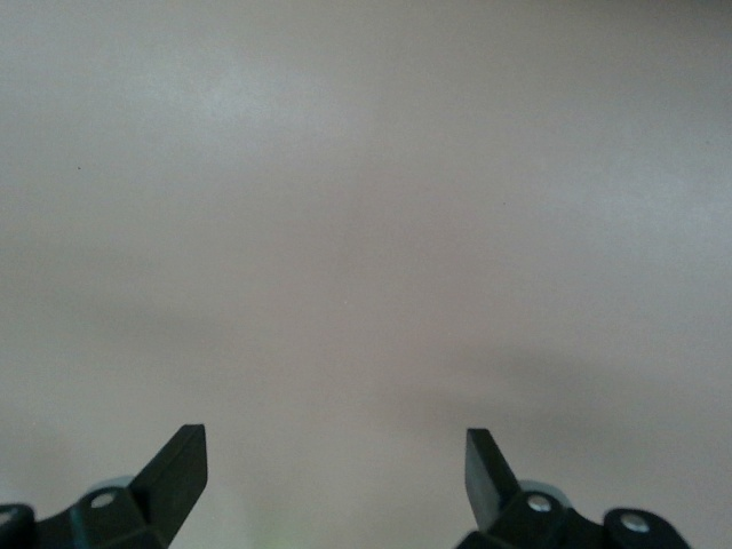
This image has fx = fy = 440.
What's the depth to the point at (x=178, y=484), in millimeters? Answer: Looks like 128 mm.
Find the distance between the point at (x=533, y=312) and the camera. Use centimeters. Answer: Its depth is about 54.1 cm.
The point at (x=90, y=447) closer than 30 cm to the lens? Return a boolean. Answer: False
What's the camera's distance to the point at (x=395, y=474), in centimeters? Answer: The depth is 58.5 cm.
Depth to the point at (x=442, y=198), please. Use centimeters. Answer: It's roughly 52.7 cm from the lens.
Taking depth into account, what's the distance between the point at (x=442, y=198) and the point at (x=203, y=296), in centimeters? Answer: About 32.3 cm, straight-line.
